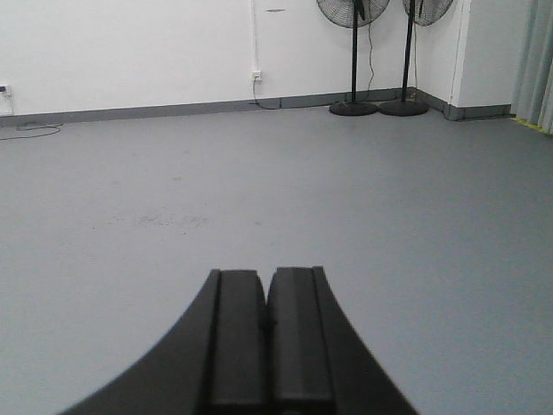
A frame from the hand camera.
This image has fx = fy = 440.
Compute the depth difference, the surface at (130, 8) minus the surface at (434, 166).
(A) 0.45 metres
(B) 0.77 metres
(B) 0.77 metres
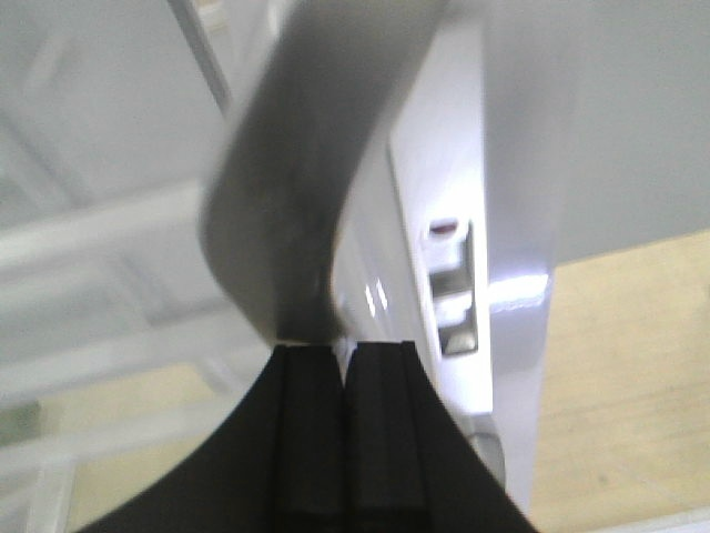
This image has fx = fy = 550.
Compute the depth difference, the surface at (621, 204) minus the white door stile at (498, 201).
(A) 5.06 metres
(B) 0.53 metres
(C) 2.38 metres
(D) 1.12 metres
(D) 1.12 metres
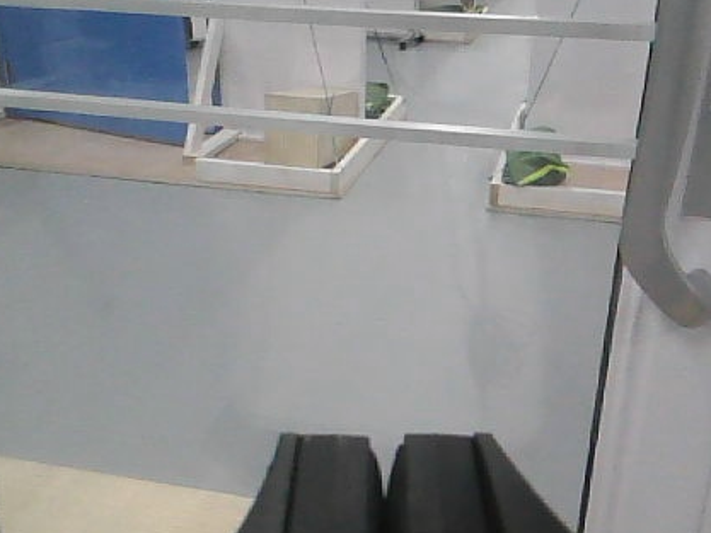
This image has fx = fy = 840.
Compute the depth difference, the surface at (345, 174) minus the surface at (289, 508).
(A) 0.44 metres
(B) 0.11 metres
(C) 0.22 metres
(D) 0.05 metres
(A) 0.44 metres
